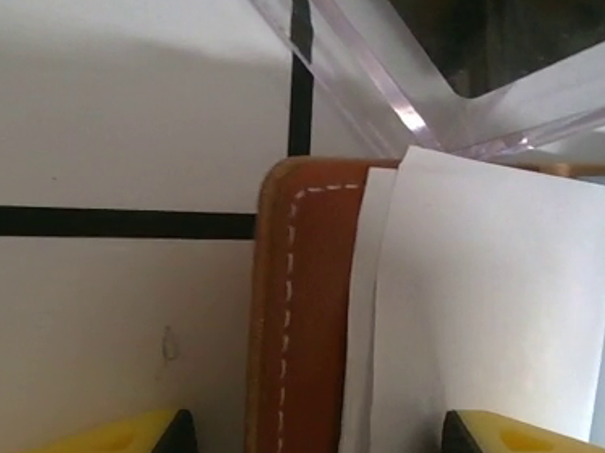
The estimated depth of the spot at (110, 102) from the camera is 8.8cm.
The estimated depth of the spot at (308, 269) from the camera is 8.4cm.
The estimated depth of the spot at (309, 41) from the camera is 9.9cm.
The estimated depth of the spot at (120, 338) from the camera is 9.1cm.
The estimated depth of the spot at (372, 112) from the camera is 10.5cm.
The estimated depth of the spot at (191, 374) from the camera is 9.6cm.
